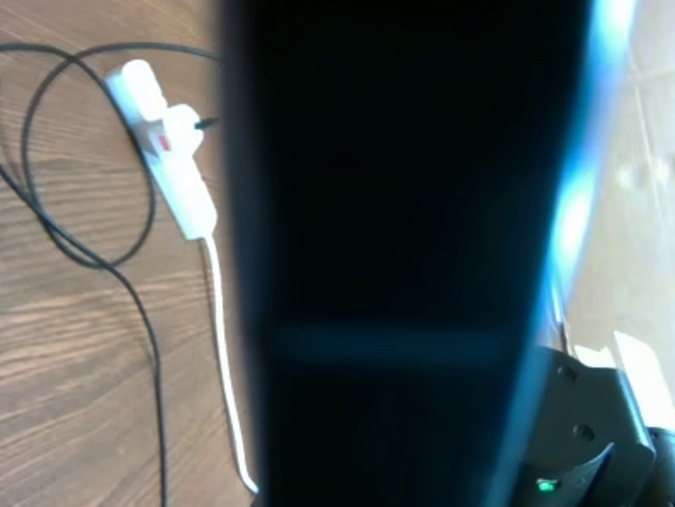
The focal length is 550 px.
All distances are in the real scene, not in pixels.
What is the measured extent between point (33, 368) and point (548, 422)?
360mm

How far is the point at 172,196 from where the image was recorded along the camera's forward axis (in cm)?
63.1

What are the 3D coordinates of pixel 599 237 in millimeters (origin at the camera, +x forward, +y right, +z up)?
(974, 459, 28)

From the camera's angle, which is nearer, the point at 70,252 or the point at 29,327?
the point at 29,327

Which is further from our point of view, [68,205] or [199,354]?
[199,354]

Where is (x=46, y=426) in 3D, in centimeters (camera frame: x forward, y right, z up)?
(40.3, -21.6, -12.8)

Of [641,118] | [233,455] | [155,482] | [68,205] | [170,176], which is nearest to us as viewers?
[68,205]

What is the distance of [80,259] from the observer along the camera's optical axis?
1.561 ft

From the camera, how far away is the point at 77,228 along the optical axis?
479 millimetres

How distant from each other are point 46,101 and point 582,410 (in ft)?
1.558

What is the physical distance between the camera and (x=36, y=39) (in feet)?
1.574

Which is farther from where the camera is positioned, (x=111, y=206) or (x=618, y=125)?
(x=618, y=125)

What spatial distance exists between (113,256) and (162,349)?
0.367 feet

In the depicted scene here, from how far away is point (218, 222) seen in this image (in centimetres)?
75.6

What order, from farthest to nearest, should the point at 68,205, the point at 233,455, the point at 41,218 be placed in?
1. the point at 233,455
2. the point at 68,205
3. the point at 41,218

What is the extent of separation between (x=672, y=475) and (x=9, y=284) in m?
0.432

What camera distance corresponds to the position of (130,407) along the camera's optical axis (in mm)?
498

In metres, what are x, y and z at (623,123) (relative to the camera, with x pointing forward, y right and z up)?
(0.950, 0.488, 0.222)

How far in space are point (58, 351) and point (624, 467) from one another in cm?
39.6

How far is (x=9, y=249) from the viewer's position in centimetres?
40.4

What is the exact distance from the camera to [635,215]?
0.956m

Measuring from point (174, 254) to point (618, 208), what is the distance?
75.6cm

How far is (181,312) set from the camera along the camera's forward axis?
2.013 ft
